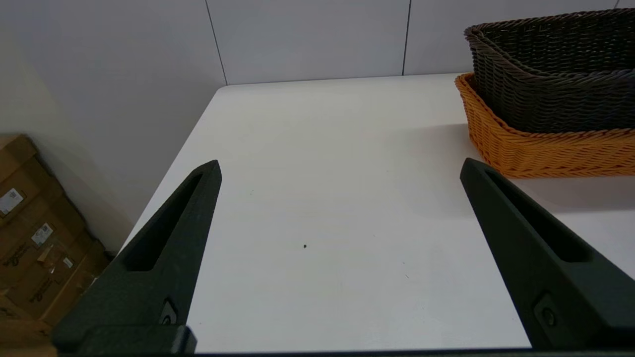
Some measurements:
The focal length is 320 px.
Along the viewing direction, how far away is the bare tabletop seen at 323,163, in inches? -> 18.8 inches
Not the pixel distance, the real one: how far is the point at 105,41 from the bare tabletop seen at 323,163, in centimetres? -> 52.1 centimetres
